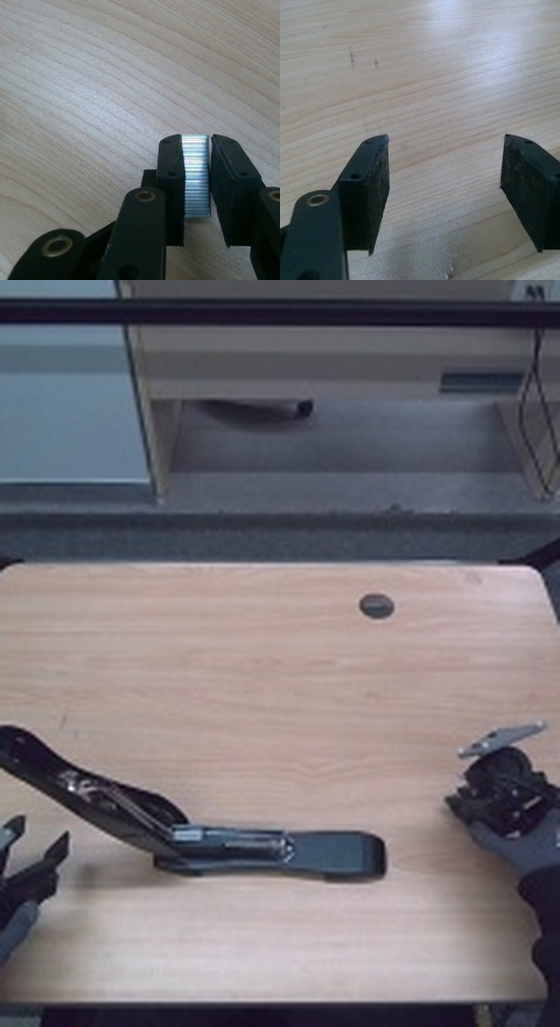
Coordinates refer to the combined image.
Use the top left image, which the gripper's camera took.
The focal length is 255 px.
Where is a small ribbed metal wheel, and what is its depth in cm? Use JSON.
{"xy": [196, 177], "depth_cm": 9.3}
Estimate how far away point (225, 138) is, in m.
0.095
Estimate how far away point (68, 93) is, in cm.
12.7
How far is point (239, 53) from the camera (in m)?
0.134
